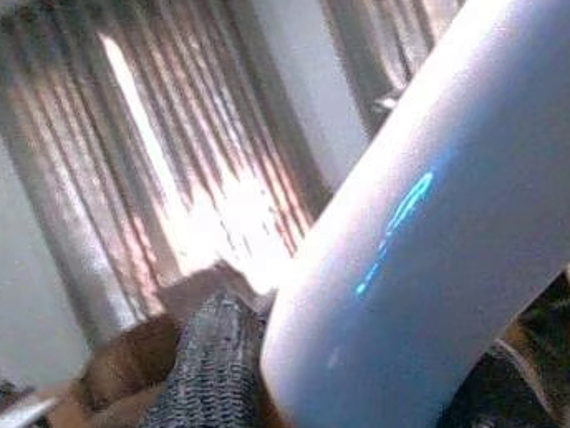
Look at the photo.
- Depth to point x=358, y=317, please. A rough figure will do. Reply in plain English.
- It's 3 inches away.
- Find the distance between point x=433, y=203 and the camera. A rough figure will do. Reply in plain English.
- About 3 inches.
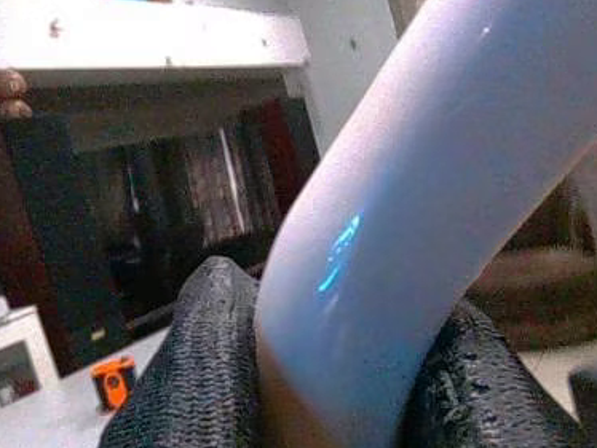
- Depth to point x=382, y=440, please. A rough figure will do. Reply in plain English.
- It's 3 inches away.
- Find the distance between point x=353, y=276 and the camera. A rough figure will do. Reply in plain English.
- About 3 inches.
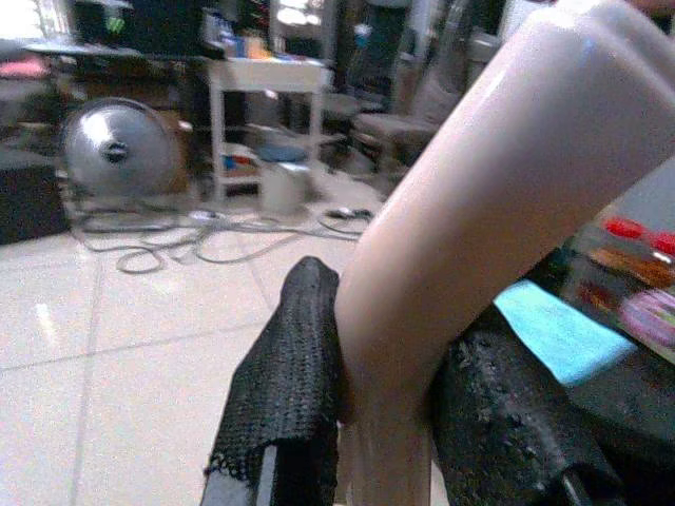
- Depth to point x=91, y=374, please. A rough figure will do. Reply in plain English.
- It's 41 inches away.
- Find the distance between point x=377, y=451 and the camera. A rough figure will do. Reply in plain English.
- About 3 inches.
